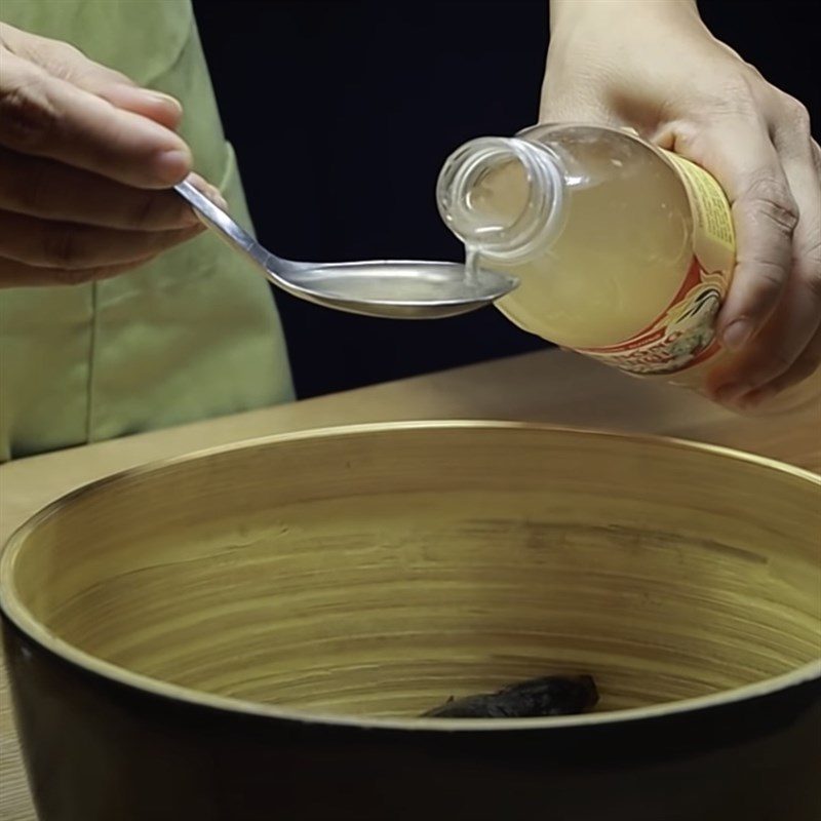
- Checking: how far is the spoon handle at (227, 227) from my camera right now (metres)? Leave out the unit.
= 0.665
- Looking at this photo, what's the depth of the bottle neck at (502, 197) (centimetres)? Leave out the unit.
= 70.3
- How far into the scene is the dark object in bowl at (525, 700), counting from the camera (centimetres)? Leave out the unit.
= 67.7
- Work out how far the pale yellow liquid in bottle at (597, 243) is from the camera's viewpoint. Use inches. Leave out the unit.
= 28.0
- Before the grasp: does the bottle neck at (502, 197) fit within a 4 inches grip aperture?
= Yes.
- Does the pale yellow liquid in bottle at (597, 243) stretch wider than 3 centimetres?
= Yes.
